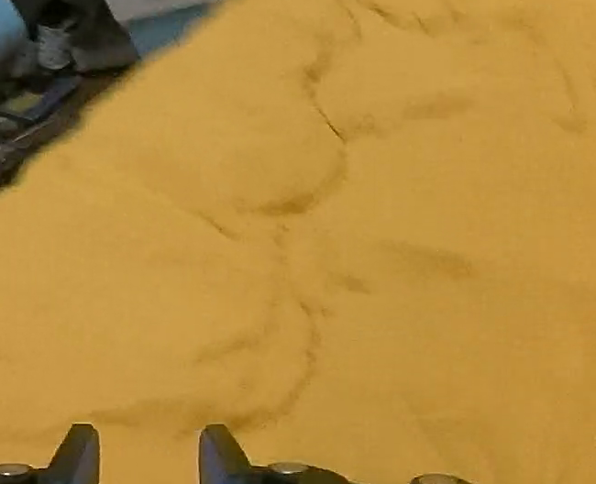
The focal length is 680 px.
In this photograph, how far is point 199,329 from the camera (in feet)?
0.97

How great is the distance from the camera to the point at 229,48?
1.492ft

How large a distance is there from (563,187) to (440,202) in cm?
6.4

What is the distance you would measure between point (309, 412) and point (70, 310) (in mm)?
123

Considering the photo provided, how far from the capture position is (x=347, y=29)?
0.46 m

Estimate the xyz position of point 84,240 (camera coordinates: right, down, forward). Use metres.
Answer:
(-0.108, -0.001, 0.337)

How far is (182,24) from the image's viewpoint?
1.77 m

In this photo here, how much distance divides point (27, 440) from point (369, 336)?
14.8cm

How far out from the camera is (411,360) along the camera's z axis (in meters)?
0.27

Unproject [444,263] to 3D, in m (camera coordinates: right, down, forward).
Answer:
(0.067, 0.009, 0.305)

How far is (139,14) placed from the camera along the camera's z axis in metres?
1.79

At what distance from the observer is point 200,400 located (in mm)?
267

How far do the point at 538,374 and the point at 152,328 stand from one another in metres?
0.17

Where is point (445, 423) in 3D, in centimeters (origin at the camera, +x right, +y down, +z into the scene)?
(5.7, 6.6, 24.7)

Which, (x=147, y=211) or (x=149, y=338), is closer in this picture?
(x=149, y=338)

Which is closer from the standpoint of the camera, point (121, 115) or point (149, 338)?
point (149, 338)

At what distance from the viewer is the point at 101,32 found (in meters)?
2.11

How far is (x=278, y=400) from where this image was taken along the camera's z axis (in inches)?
10.58

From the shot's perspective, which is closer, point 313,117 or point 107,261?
point 107,261

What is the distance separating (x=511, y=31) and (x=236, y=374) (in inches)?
11.96

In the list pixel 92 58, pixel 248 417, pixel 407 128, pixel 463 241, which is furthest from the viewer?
pixel 92 58

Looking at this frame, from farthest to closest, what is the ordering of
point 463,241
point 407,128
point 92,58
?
point 92,58 > point 407,128 > point 463,241

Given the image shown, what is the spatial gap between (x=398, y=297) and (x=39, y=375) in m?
0.16
